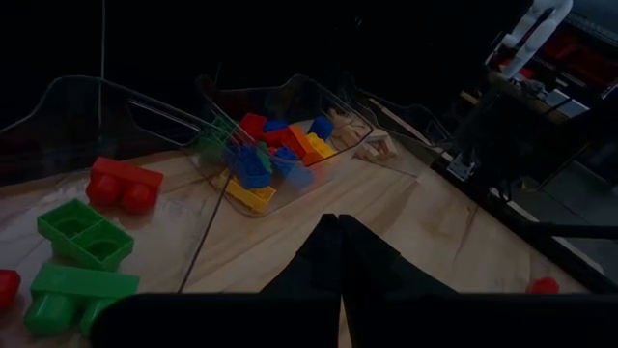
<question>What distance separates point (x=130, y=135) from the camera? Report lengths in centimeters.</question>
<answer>Roughly 37.5 cm.</answer>
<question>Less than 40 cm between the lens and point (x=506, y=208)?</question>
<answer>nope</answer>
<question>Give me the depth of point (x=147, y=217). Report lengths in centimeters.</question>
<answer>34.1 cm from the camera.</answer>
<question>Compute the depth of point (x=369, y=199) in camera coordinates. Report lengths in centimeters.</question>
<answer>It's 56.7 cm away.</answer>
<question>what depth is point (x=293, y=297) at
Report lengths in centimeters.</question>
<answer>Depth: 3.6 cm.</answer>
